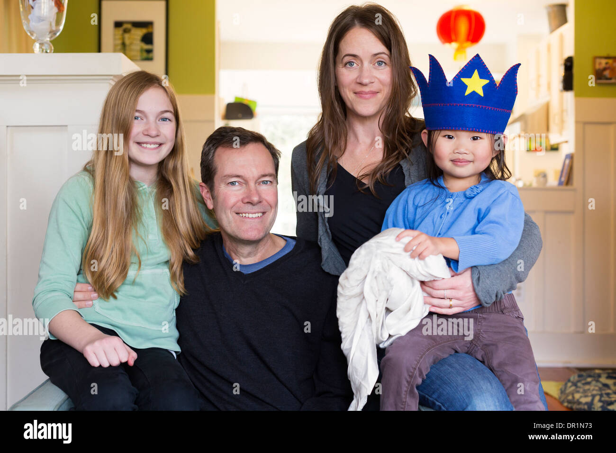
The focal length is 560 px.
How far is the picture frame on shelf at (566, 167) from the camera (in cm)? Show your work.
Edges: (570, 153), (562, 186)
Physical span ≈ 24.9 cm
Span in the image = sqrt((570 - 562)^2 + (186 - 153)^2) = 34 px
Distance from the camera = focal length * physical span / span in the image = 560 * 24.9 / 34 = 410.1 cm
